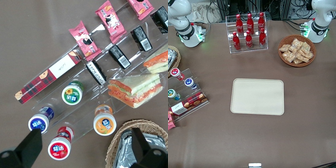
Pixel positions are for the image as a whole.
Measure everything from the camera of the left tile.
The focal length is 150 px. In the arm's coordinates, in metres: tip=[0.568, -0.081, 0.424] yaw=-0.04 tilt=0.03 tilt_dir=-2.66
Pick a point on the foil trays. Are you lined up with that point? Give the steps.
Foil trays: pixel (125, 152)
Going straight down, the gripper lands at: (97, 80)
Error right in the picture ≈ 0.089 m
Error up in the picture ≈ -0.255 m
Picture right, in the arm's axes = (cos(yaw), sin(yaw)) = (cos(-0.04), sin(-0.04)) = (0.999, -0.040)
Picture up, in the arm's axes = (-sin(yaw), cos(yaw)) = (0.040, 0.999)
Move = error right × picture right + error up × picture up = 0.089 × (0.999, -0.040) + (-0.255) × (0.040, 0.999) = (0.079, -0.258) m
New position = tip + move = (0.568, -0.081) + (0.079, -0.258) = (0.647, -0.339) m
Distance to move = √(0.079² + (-0.258)²) = 0.270 m
Lined up (within 0.02 m)? 0.270 ≥ 0.02, so no
